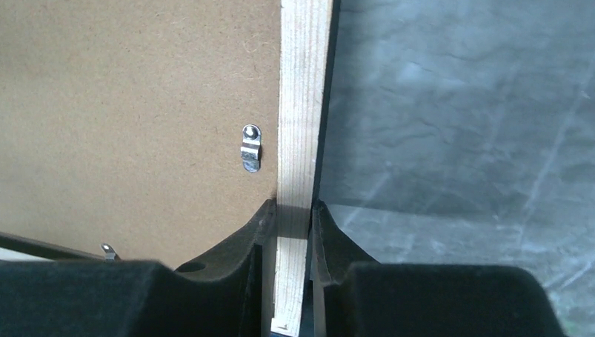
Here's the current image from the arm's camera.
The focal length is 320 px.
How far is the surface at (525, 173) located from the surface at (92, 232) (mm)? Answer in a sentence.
Going straight from the surface at (525, 173) to the surface at (92, 232) covers 236 mm.

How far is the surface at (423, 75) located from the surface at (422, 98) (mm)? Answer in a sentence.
Going straight from the surface at (423, 75) to the surface at (422, 98) covers 9 mm.

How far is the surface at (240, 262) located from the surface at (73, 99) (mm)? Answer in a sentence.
Going straight from the surface at (240, 262) to the surface at (73, 99) covers 126 mm.

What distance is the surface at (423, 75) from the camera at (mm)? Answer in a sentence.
The surface at (423, 75) has a depth from the camera of 114 mm.

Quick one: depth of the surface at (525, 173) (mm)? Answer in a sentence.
Relative to the camera, the surface at (525, 173) sits at a depth of 125 mm.

